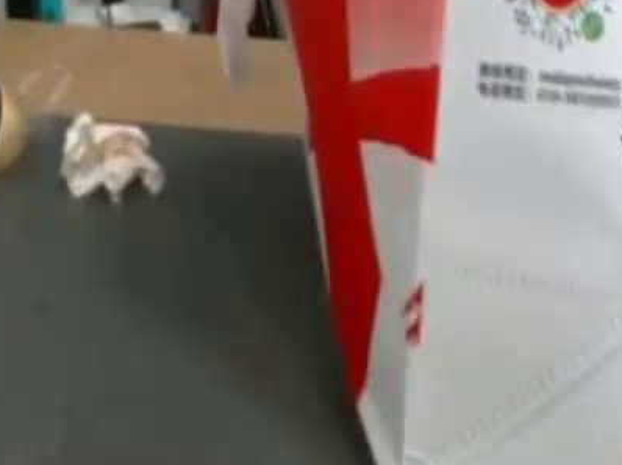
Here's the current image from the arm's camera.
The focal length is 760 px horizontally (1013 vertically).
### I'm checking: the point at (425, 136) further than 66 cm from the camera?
nope

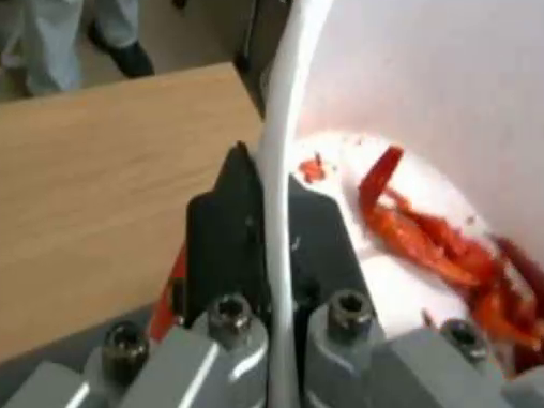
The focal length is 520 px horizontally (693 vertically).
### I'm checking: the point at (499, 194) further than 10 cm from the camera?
yep

